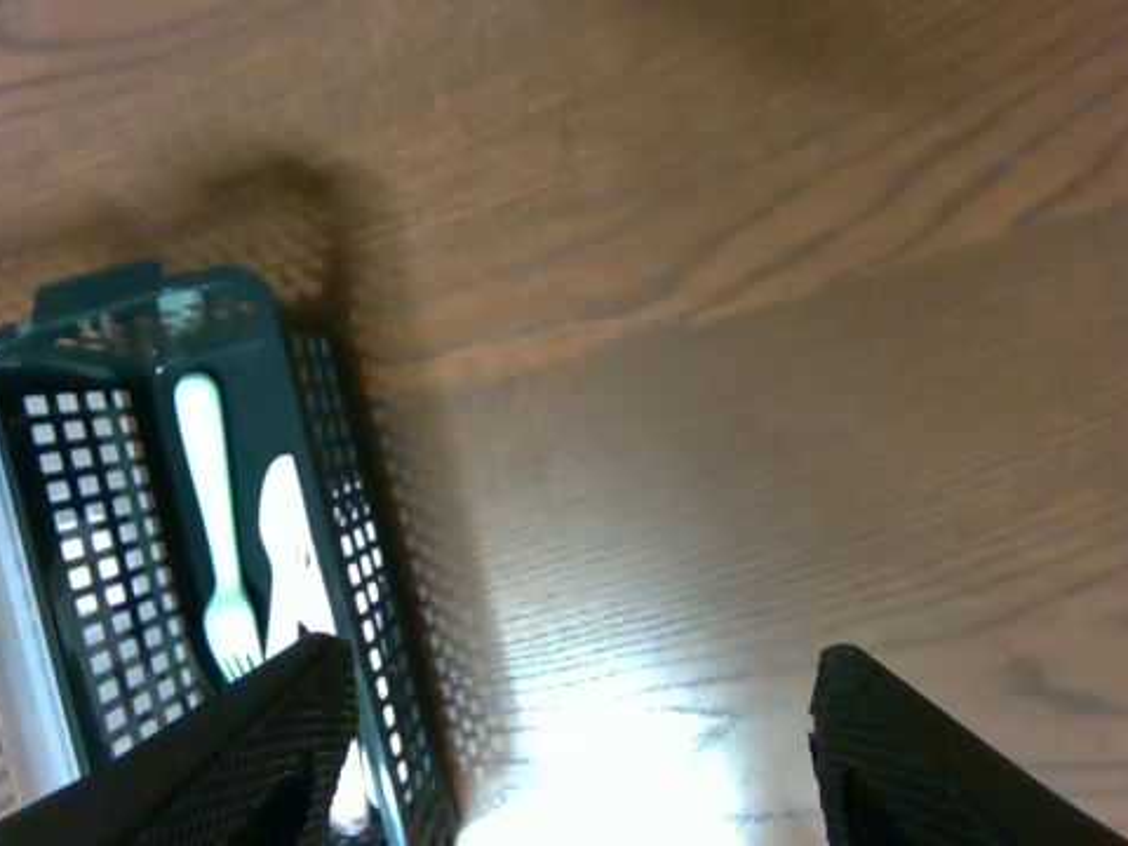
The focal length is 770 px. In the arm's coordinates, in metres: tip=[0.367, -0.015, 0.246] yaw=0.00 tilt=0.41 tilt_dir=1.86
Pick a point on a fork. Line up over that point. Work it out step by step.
Fork: pixel (233, 635)
Going straight down, the gripper lands at: (650, 479)
Error right in the image ≈ -0.197 m
Error up in the image ≈ -0.078 m
Image right, in the arm's axes = (cos(yaw), sin(yaw)) = (cos(0.00), sin(0.00)) = (1.000, 0.000)
Image up, in the arm's axes = (-sin(yaw), cos(yaw)) = (0.000, 1.000)
Move = error right × image right + error up × image up = -0.197 × (1.000, 0.000) + (-0.078) × (0.000, 1.000) = (-0.197, -0.078) m
New position = tip + move = (0.367, -0.015) + (-0.197, -0.078) = (0.170, -0.093) m
Length of the move = √((-0.197)² + (-0.078)²) = 0.212 m
Lined up before the move (within 0.02 m)? 0.212 ≥ 0.02, so no
